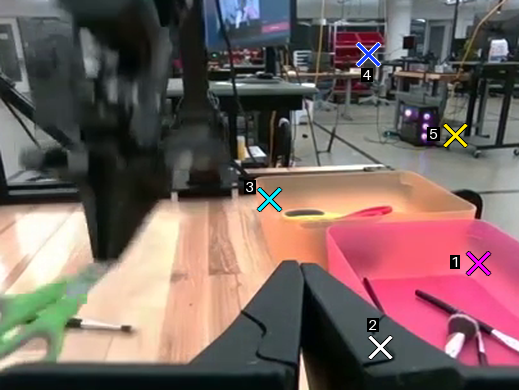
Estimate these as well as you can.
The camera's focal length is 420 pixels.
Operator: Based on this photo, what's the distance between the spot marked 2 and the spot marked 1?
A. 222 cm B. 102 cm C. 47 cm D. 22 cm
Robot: C
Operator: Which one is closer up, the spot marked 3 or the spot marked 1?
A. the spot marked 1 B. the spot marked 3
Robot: A
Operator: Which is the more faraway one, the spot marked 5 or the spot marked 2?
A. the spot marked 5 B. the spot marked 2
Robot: A
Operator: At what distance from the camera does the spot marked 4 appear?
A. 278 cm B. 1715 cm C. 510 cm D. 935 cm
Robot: C
